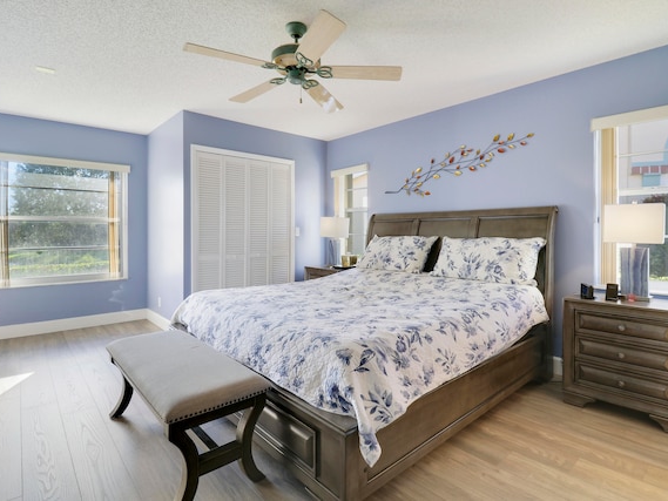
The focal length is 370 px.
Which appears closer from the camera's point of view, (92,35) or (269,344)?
(269,344)

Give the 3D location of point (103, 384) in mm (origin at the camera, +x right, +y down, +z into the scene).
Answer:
(-1860, 1084, 3024)

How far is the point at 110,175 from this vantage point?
4.99 m

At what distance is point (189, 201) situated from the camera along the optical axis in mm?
4189

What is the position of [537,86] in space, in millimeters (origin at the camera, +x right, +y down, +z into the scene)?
(1829, -1477, 3304)

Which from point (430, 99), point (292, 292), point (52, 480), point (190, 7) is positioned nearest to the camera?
point (52, 480)

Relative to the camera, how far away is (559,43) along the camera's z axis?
8.63 feet

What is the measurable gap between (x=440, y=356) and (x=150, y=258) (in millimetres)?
4426

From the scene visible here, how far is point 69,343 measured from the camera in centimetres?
410

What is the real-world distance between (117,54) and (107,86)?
2.49ft

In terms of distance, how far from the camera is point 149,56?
2862 millimetres

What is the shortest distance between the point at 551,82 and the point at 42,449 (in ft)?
14.9

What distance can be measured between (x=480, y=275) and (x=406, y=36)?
1932 mm

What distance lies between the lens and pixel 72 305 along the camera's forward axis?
15.4 feet

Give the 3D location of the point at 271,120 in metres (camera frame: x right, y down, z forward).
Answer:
(-0.75, -1.57, 4.48)

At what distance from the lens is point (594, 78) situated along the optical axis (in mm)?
2981

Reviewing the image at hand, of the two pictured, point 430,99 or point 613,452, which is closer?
point 613,452

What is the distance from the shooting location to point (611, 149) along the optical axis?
9.78ft

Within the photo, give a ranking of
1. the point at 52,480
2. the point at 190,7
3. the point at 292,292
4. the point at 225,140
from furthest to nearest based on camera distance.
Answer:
the point at 225,140 → the point at 292,292 → the point at 190,7 → the point at 52,480

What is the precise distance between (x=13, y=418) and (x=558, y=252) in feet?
14.0

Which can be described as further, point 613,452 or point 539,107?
point 539,107

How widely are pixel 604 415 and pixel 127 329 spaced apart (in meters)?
4.91

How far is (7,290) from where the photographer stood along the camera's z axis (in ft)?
14.1
